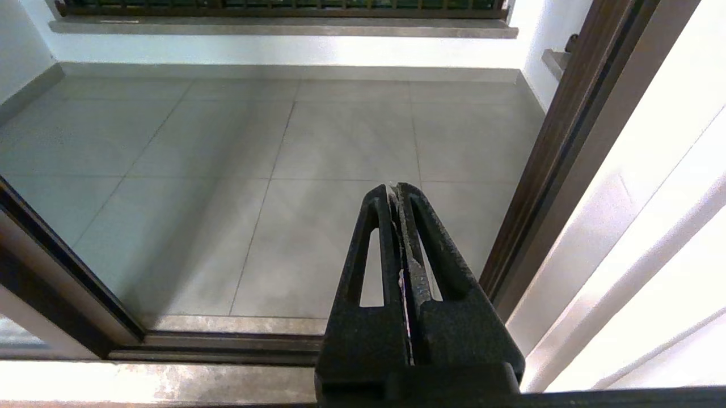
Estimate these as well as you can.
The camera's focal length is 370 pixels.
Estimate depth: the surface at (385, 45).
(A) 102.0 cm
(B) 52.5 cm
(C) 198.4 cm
(C)
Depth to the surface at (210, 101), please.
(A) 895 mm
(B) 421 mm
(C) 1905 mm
(C)
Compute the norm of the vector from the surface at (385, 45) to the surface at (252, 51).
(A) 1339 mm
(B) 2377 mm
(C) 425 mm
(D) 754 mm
(D)
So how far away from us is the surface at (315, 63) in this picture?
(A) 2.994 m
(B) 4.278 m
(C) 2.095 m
(C)
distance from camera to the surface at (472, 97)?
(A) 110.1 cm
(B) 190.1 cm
(B)
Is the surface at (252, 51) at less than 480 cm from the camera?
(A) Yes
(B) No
(A)
